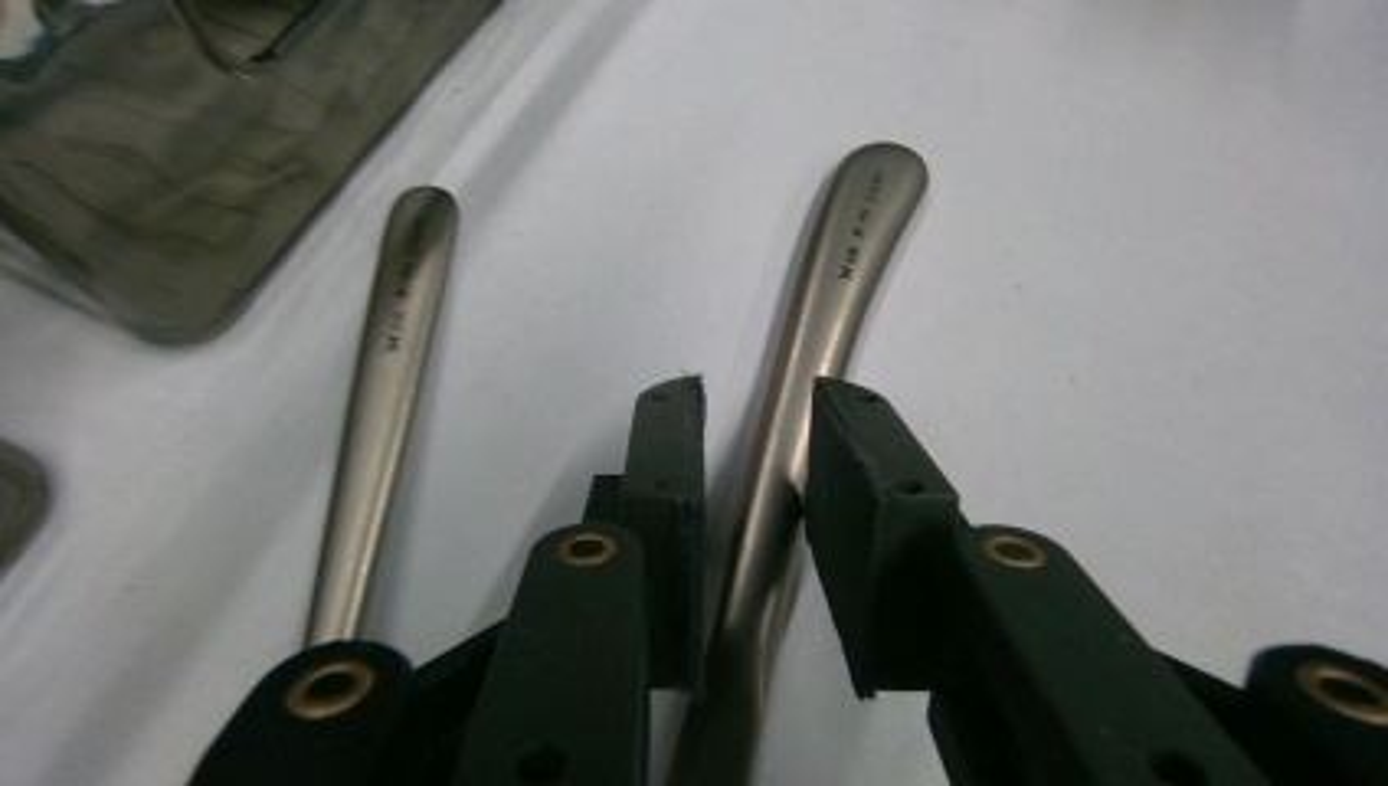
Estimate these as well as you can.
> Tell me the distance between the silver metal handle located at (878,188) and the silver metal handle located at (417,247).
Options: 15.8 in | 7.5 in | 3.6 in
3.6 in
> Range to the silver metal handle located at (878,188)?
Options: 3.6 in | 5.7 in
5.7 in
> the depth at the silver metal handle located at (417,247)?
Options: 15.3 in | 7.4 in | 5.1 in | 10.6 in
5.1 in
